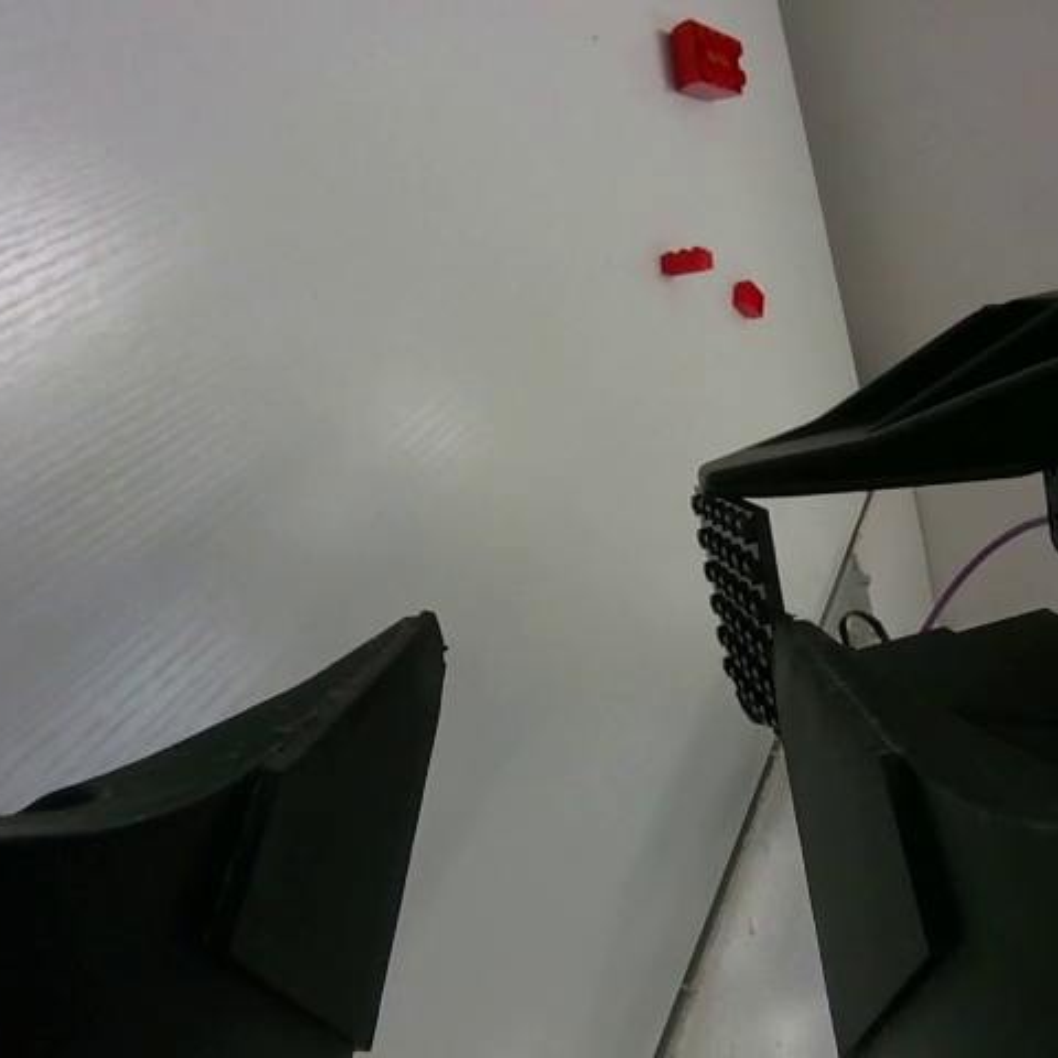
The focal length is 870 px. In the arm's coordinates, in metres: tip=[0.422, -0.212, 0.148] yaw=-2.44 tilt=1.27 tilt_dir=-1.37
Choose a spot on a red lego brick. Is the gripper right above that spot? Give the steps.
Red lego brick: pixel (706, 54)
Going straight down, the gripper lands at: (164, 640)
Offset right in the image ≈ 0.267 m
Offset up in the image ≈ 0.320 m
Image right, in the arm's axes = (cos(yaw), sin(yaw)) = (cos(-2.44), sin(-2.44)) = (-0.764, -0.645)
Image up, in the arm's axes = (-sin(yaw), cos(yaw)) = (0.645, -0.764)
Move = offset right × image right + offset up × image up = 0.267 × (-0.764, -0.645) + 0.320 × (0.645, -0.764) = (0.002, -0.417) m
New position = tip + move = (0.422, -0.212) + (0.002, -0.417) = (0.424, -0.629) m
Distance to move = √(0.002² + (-0.417)²) = 0.417 m
Lined up (within 0.02 m)? 0.417 ≥ 0.02, so no
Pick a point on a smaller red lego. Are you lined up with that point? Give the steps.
Smaller red lego: pixel (682, 263)
Going straight down, the gripper lands at: (164, 640)
Offset right in the image ≈ 0.260 m
Offset up in the image ≈ 0.199 m
Image right, in the arm's axes = (cos(yaw), sin(yaw)) = (cos(-2.44), sin(-2.44)) = (-0.764, -0.645)
Image up, in the arm's axes = (-sin(yaw), cos(yaw)) = (0.645, -0.764)
Move = offset right × image right + offset up × image up = 0.260 × (-0.764, -0.645) + 0.199 × (0.645, -0.764) = (-0.070, -0.320) m
New position = tip + move = (0.422, -0.212) + (-0.070, -0.320) = (0.352, -0.532) m
Distance to move = √((-0.070)² + (-0.320)²) = 0.328 m
Lined up (within 0.02 m)? 0.328 ≥ 0.02, so no
